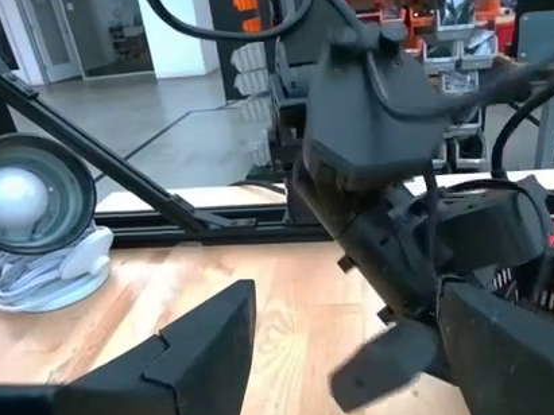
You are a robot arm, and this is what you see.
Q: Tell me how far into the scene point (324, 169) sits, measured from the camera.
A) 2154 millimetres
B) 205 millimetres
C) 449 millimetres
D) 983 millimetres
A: B
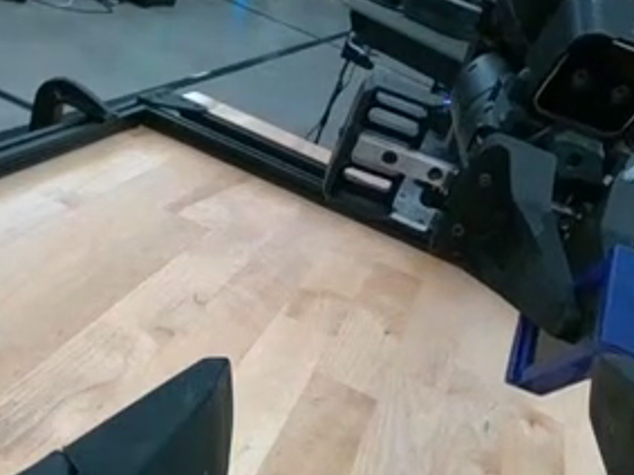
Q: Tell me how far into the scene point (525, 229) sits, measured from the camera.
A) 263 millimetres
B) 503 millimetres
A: A
